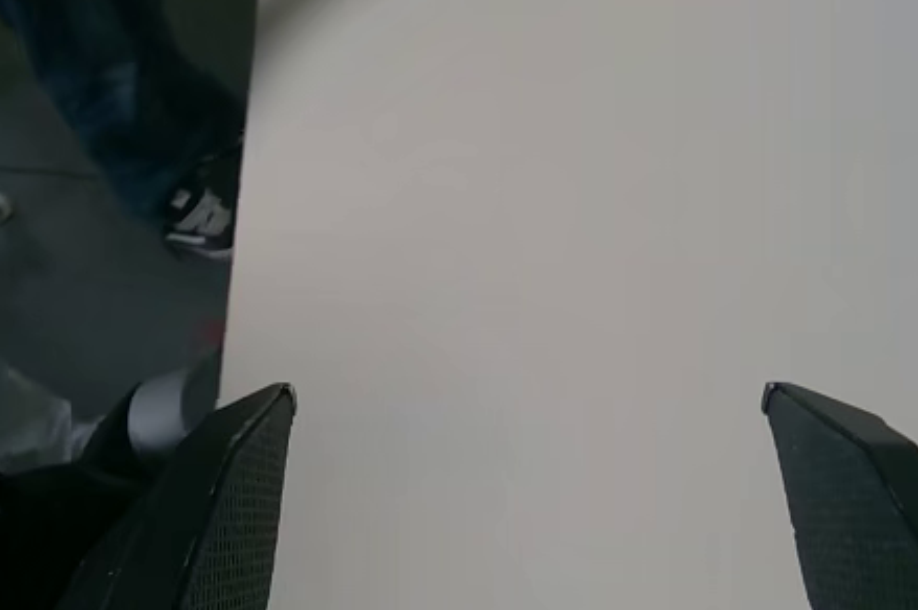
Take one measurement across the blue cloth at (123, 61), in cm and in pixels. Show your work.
Physical size ≈ 20.9 cm
Opposite edges: (57, 108), (170, 30)
Size in the image = √((170 - 57)² + (108 - 30)²) = 137 px
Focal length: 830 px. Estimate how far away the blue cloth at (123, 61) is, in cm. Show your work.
Depth = focal length × physical size / size in the image = 830 × 20.9 / 137 = 126.6 cm
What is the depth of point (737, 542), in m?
0.253
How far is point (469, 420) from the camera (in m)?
0.310
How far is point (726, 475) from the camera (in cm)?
26.4
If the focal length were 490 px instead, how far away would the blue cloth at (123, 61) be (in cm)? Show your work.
Depth = focal length × physical size / size in the image = 490 × 20.9 / 137 = 74.8 cm
